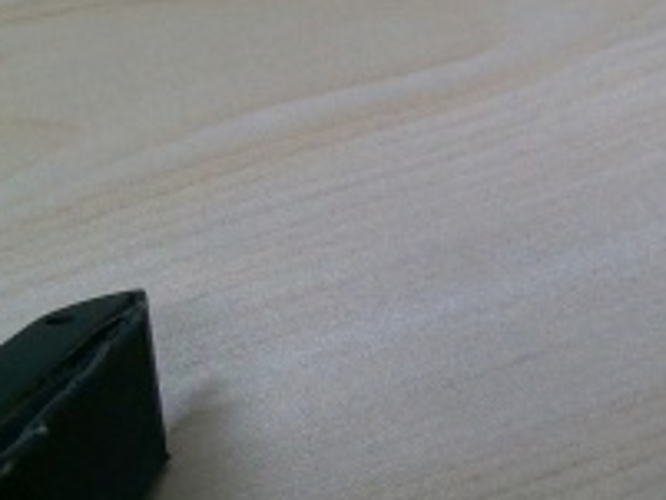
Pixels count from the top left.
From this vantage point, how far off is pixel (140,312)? 87 millimeters
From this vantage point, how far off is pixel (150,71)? 135 millimeters
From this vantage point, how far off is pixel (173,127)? 128 millimeters
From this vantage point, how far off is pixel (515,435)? 95 millimeters
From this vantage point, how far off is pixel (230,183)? 121 millimeters
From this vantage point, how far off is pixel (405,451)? 96 millimeters
